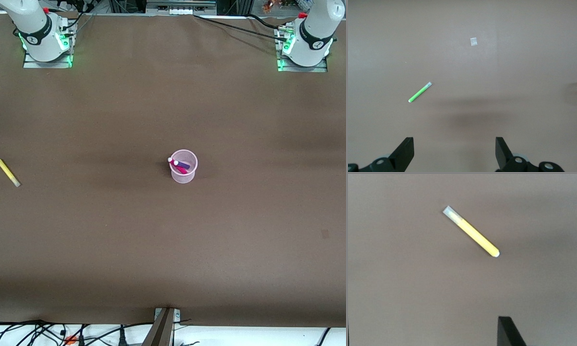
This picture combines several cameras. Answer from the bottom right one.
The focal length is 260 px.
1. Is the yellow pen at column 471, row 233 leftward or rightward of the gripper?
Right for the yellow pen at column 471, row 233.
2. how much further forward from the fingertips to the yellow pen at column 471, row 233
I'd say 11.8in.
